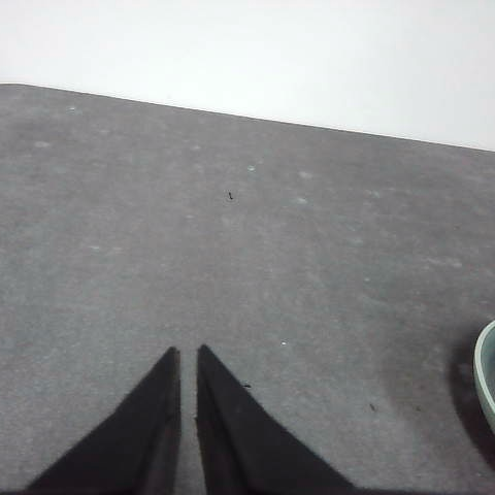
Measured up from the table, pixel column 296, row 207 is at 0.000 meters.
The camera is 0.209 meters above the table.
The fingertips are 0.118 meters off the table.
